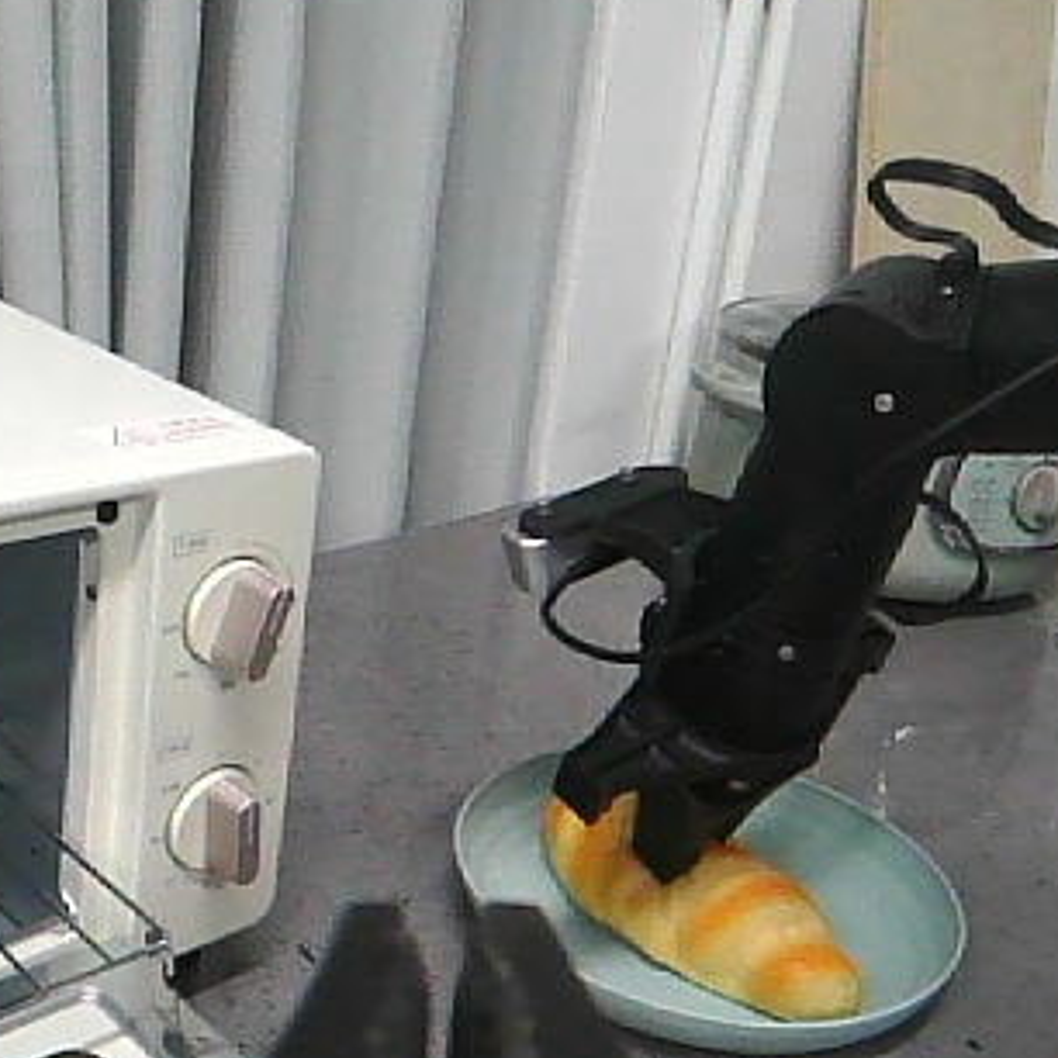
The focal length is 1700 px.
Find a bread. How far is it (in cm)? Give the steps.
Pixel: (734, 924)
Opposite edges: (543, 825), (858, 983)
Span in pixels = √((858 - 543)² + (983 - 825)²) = 352 px
Physical span ≈ 14.0 cm
Depth = focal length × physical span / span in pixels = 1700 × 14.0 / 352 = 67.6 cm
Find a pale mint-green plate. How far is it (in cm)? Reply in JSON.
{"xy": [886, 897], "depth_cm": 70.5}
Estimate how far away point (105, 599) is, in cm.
50.0
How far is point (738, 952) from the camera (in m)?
0.619
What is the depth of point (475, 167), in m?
1.028
